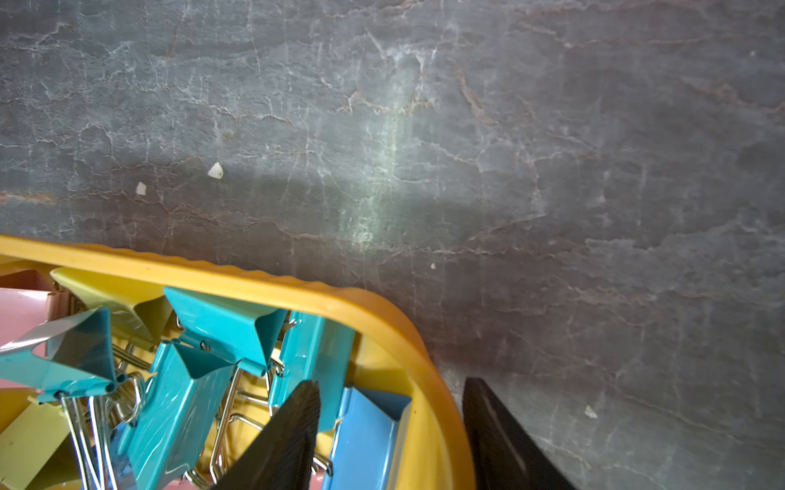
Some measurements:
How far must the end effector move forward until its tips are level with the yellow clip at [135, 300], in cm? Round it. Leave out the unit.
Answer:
4
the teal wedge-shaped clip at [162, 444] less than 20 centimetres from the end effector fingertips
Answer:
Yes.
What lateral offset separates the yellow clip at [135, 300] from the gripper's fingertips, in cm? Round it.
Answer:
left: 12
